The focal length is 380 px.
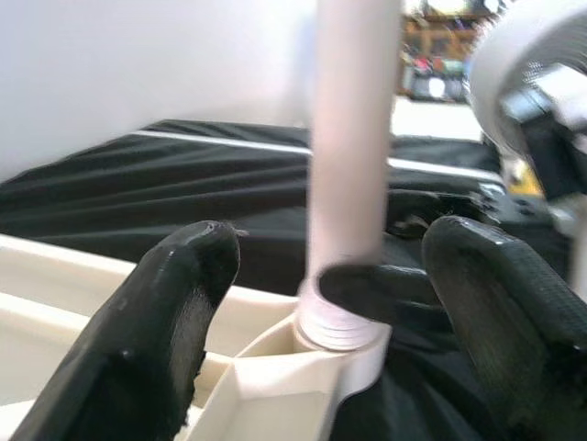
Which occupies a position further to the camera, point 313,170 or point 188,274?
point 313,170

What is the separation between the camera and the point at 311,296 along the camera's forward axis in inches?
8.02

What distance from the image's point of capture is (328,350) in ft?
0.680

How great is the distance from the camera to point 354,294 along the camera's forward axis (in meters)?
0.183

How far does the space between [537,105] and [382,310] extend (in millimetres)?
108

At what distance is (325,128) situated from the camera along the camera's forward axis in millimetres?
165

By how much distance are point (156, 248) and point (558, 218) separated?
0.168m

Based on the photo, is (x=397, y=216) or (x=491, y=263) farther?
(x=397, y=216)

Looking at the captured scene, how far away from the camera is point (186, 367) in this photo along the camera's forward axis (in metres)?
0.068

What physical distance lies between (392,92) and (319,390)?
0.161 m

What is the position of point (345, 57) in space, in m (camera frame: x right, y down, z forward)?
(0.018, -0.065, 0.148)

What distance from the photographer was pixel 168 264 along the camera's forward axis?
7.0 cm

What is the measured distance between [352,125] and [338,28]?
0.038 meters

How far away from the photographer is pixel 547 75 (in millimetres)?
154

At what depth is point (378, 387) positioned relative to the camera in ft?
0.739

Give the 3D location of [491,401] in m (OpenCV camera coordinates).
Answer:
(0.037, 0.034, 0.071)

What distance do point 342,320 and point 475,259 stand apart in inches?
5.13

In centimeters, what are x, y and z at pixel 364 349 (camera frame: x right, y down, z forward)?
(3.7, 7.2, 20.8)

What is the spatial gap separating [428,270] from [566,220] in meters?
0.102

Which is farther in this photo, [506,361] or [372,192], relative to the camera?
[372,192]

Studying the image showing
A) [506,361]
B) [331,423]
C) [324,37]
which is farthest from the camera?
[331,423]

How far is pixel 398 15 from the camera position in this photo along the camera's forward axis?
0.144 m

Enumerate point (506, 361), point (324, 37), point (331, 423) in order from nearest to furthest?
point (506, 361) < point (324, 37) < point (331, 423)
